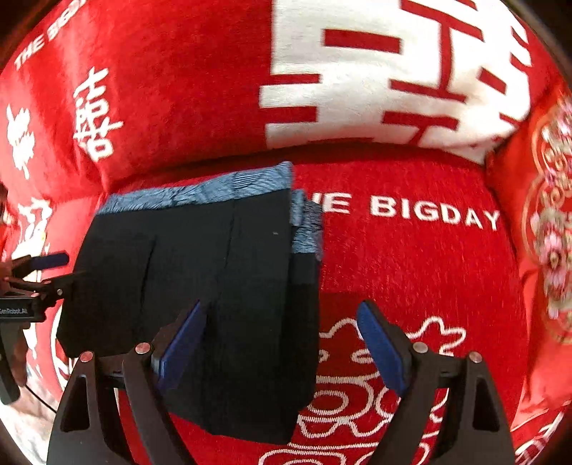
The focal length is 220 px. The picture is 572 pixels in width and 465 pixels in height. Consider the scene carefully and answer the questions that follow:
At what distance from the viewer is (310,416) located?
5.36 inches

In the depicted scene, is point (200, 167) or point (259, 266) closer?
point (259, 266)

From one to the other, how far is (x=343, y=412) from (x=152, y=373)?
0.491ft

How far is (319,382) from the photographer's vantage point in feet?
0.48

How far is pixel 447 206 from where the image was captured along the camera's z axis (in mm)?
183

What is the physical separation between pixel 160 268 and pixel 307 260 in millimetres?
117

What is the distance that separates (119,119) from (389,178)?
0.32 m

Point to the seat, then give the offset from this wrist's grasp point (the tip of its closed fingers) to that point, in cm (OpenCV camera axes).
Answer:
[411, 272], offset (11.3, -1.1, 3.9)

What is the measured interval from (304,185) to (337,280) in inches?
3.90

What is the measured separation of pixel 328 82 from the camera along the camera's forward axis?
15.1 centimetres

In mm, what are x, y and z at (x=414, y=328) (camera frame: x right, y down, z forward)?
(112, 71, 150)

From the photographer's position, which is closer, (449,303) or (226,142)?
(449,303)

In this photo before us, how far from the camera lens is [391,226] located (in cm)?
18.6

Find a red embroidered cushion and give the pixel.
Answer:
(547, 233)

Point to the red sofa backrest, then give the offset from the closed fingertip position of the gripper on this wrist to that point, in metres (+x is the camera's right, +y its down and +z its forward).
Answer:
(200, 89), offset (-0.077, -0.181, 0.030)

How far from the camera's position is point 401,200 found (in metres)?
0.19

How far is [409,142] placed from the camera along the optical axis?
0.648 feet

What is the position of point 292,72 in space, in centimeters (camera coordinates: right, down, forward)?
(0.9, -14.7, 14.7)

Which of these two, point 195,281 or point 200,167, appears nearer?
point 195,281

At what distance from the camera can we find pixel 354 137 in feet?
0.66
